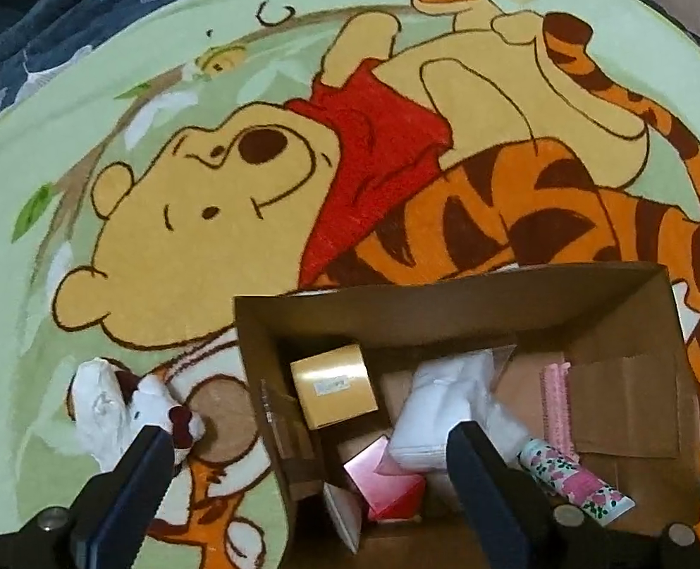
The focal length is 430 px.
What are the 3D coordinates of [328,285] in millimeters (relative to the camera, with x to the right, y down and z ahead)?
(-18, 1, 373)

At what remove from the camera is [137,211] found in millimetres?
439

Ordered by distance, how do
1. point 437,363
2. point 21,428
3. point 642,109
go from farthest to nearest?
point 642,109 → point 21,428 → point 437,363

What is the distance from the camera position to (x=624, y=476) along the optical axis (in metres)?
0.227

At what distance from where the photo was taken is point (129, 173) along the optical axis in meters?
0.463

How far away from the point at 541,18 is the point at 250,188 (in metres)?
0.522

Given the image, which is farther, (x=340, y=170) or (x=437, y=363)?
(x=340, y=170)

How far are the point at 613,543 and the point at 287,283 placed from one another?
34.0 cm

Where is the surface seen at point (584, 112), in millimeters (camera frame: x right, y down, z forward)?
(289, -212, 444)

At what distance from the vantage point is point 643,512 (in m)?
0.196

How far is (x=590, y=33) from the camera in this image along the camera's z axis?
1.679ft

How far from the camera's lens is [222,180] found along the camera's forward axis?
0.436m

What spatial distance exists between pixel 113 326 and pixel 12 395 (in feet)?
0.541

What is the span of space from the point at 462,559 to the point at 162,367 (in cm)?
30.0

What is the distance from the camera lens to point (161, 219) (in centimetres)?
43.0

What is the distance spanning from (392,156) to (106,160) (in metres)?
0.359

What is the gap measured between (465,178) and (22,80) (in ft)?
2.986

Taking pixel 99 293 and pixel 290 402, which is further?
pixel 99 293

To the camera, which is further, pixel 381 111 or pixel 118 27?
pixel 118 27

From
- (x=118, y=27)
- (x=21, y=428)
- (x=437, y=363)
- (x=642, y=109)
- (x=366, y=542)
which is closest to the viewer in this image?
(x=366, y=542)

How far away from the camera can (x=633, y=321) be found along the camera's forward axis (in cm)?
22.4

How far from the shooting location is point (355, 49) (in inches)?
20.10

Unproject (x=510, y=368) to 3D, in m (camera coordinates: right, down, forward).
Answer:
(0.132, 0.067, 0.334)
